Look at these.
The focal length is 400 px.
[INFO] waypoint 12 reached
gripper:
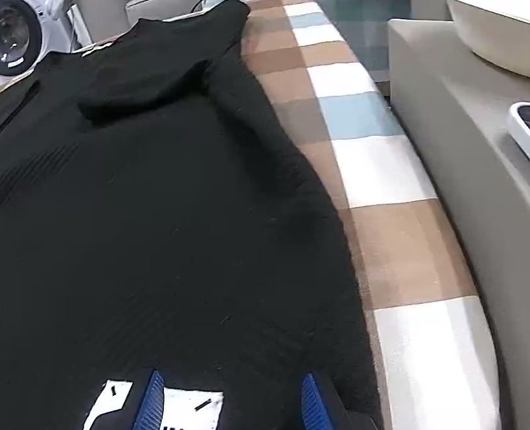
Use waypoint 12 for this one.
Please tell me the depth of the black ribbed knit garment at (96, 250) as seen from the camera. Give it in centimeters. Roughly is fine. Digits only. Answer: 23
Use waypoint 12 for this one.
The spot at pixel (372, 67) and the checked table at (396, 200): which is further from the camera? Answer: spot at pixel (372, 67)
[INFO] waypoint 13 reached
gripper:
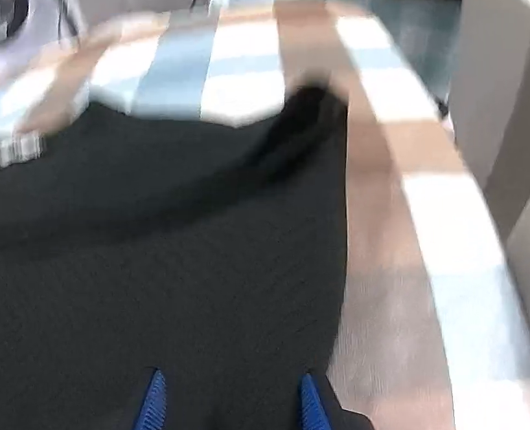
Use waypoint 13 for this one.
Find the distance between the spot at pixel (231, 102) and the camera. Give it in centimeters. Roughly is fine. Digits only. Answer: 32
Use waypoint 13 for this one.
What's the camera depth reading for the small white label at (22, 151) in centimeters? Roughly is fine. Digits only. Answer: 29
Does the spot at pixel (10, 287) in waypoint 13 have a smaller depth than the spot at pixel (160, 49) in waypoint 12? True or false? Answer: true
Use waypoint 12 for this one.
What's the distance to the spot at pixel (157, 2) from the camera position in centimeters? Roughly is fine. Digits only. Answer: 170
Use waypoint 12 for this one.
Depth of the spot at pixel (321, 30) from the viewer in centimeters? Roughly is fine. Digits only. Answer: 48
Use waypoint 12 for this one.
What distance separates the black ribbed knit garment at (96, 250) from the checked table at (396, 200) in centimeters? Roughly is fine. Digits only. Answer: 19
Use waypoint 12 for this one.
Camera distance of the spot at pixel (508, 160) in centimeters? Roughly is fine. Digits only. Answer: 16
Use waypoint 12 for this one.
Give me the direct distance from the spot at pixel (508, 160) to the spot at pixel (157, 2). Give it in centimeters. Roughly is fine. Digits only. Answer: 195
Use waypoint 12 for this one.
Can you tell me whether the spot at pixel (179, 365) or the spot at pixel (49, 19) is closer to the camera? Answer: spot at pixel (179, 365)
